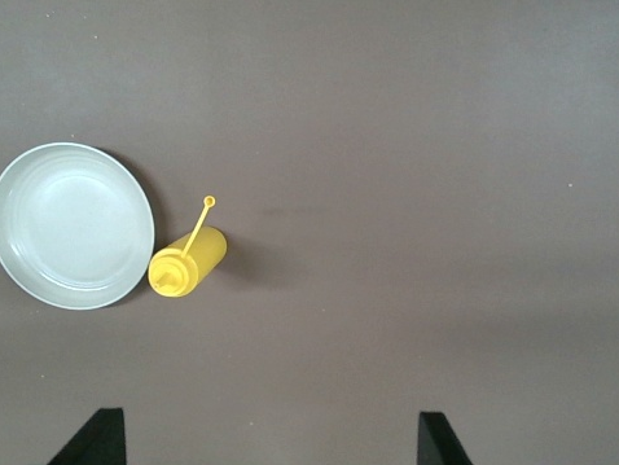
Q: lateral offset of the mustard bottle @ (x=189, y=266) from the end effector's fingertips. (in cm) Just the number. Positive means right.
-10
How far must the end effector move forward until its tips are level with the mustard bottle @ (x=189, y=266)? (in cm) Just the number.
30
